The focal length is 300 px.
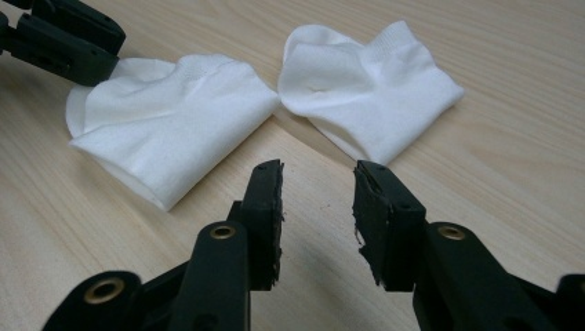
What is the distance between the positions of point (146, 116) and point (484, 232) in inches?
6.66

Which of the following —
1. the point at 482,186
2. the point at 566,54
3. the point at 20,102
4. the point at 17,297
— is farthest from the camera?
the point at 566,54

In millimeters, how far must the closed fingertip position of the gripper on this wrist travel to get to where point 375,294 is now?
51

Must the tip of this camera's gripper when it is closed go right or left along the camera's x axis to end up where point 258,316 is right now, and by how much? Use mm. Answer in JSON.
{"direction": "left", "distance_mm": 22}

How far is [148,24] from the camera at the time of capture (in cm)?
22.2

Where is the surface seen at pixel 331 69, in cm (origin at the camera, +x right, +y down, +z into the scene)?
(2.2, -5.2, 16.0)

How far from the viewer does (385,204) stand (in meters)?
0.074

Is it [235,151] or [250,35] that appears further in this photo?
[250,35]

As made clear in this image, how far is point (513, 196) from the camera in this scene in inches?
5.83

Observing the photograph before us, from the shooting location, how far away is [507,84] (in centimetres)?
19.6

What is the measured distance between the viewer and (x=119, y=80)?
15.8 cm

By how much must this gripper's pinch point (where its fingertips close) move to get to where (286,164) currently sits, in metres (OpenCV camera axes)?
(-0.012, -0.009, 0.042)

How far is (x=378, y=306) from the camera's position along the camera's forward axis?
118mm

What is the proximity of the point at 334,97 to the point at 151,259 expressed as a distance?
0.118 meters

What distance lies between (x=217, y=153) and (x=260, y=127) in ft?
0.117

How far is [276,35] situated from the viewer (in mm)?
218

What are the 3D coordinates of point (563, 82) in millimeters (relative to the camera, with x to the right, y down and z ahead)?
(182, -57, 199)

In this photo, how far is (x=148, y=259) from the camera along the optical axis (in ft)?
0.410

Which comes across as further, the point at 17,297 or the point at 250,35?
the point at 250,35

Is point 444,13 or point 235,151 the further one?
point 444,13

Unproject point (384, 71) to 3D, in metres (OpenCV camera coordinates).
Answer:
(0.053, -0.054, 0.169)

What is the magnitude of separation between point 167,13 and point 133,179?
15.8 cm

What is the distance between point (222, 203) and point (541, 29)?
0.278 metres

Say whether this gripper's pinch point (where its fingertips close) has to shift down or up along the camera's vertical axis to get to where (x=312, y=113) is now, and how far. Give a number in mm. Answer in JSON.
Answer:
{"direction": "up", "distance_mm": 35}

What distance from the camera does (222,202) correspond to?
0.141 metres

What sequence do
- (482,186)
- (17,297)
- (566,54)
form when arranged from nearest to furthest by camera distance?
1. (17,297)
2. (482,186)
3. (566,54)

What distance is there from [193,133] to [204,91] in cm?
2.8
